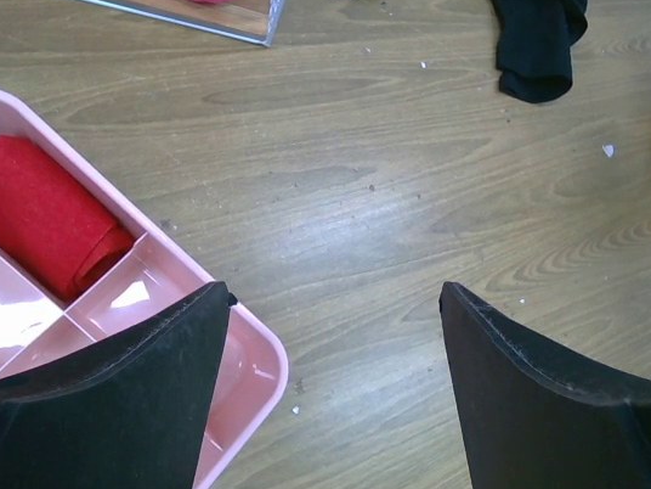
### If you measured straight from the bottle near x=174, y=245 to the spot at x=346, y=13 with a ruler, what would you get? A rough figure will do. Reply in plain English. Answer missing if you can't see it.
missing

### Find a rolled red cloth. Give the pixel, then the depth in metres. Answer missing if you can't see it.
x=46, y=221, 0.27 m

### distance from camera to the spot at x=208, y=434? A rough figure will do. Reply in plain English.
The picture puts the spot at x=208, y=434 at a depth of 0.28 m.

### Out of the spot at x=202, y=322 and the spot at x=381, y=475, which is closer in? Reply in plain English.
Between the spot at x=202, y=322 and the spot at x=381, y=475, the lens is nearest to the spot at x=202, y=322.

